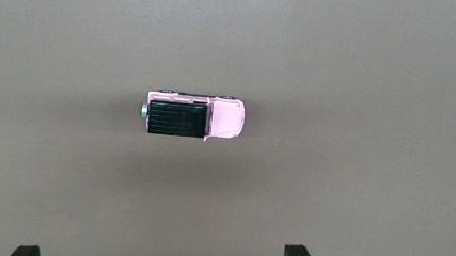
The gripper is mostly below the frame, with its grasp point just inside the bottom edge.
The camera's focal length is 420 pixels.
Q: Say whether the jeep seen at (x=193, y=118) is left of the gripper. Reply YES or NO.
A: NO
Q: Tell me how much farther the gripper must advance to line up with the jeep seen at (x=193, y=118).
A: 29.9 cm
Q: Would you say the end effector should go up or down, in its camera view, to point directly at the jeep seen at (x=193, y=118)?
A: Up
